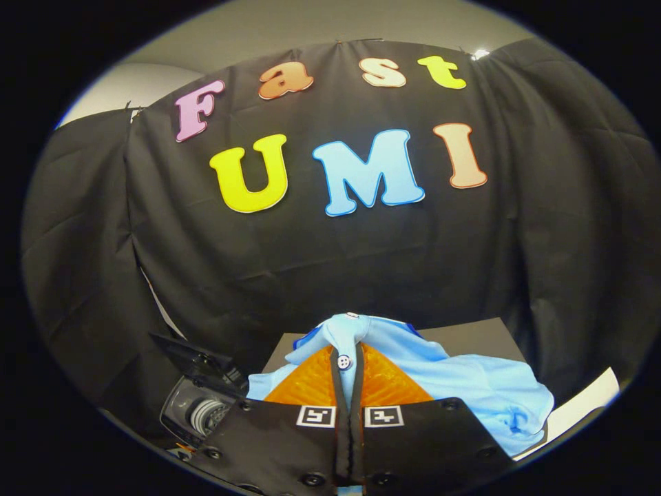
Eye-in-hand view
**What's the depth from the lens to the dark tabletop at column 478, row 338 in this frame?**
27.5 cm from the camera.

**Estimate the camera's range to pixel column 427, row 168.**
Somewhere near 68.3 cm.

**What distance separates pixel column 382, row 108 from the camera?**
I'd estimate 65.1 cm.

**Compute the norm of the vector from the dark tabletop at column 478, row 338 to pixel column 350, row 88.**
roughly 95.1 cm

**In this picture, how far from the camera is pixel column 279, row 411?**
5.9 cm or so.

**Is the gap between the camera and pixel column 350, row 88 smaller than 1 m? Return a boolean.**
true

